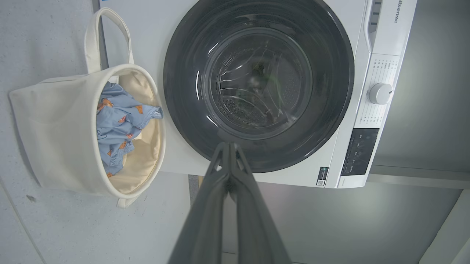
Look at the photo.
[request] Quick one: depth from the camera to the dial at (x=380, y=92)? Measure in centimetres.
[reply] Its depth is about 40.0 centimetres.
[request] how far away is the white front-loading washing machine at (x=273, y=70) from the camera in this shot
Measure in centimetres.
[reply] Close to 49.7 centimetres.
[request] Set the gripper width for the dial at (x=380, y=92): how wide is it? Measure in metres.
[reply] Looks like 0.048 metres.
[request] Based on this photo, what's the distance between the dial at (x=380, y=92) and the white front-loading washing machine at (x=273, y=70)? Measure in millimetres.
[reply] It comes to 260 millimetres.
